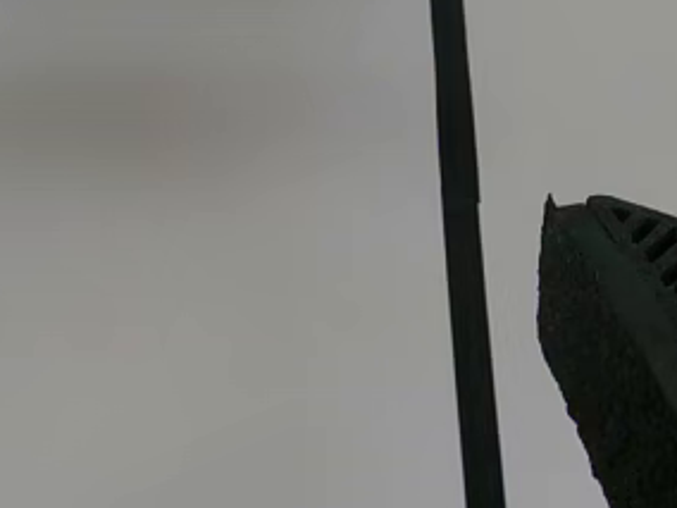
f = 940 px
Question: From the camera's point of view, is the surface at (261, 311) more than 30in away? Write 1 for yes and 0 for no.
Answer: 0

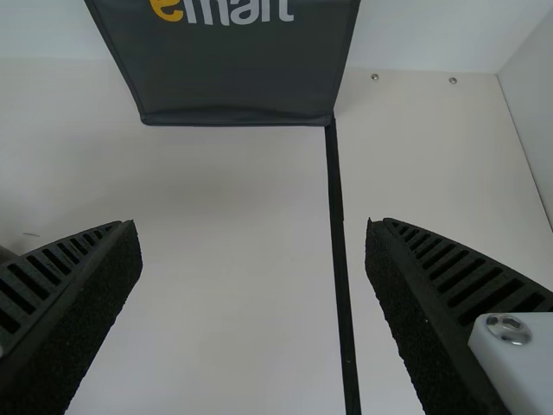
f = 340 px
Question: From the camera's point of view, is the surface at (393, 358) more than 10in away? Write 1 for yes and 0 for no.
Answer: 1

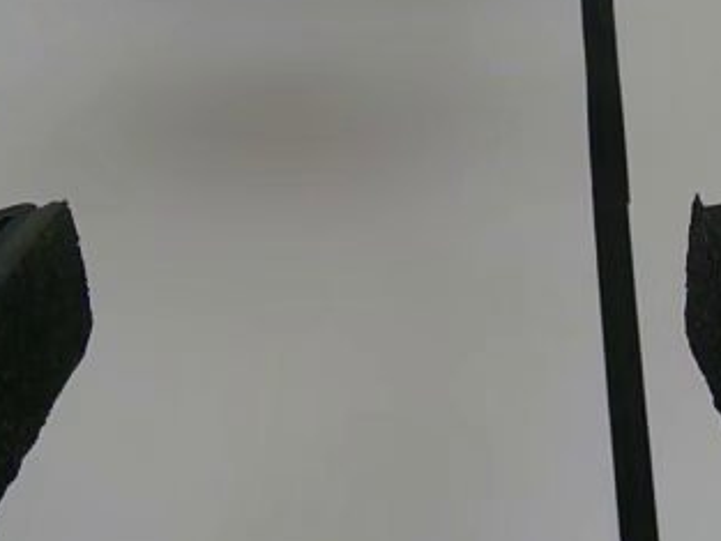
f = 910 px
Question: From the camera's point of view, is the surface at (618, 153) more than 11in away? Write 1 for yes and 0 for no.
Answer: 1

